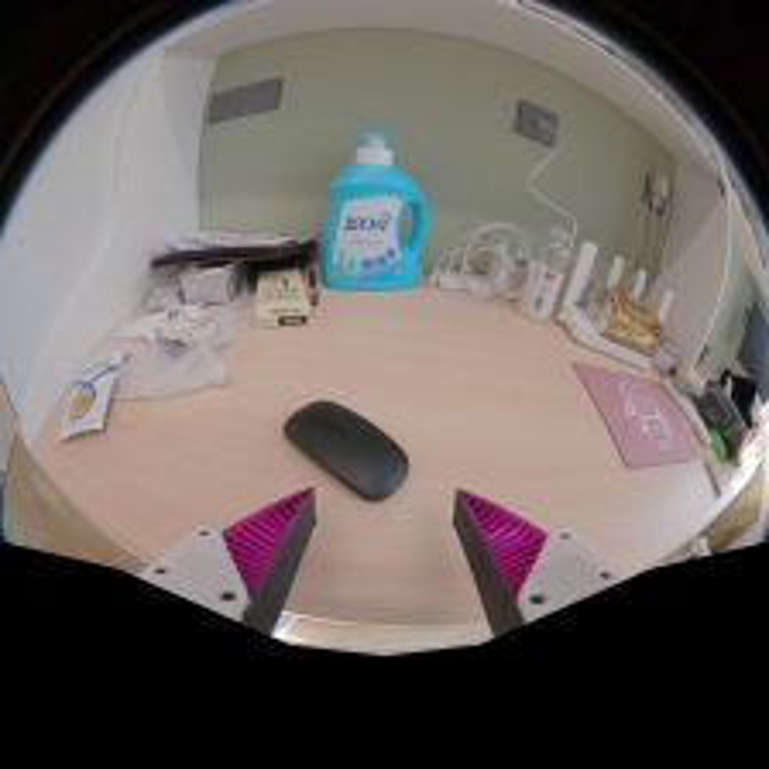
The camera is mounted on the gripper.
**Do you think the small black mouse at (334, 437) is too wide for the gripper fingers if they open to 9 centimetres?**
No.

**Look at the small black mouse at (334, 437). Is the blue detergent bottle at (362, 245) closer to the camera than that, or farther?**
Farther.

**Picture-wise, does getting the blue detergent bottle at (362, 245) to the small black mouse at (334, 437) require moving it down or up?**
Down.

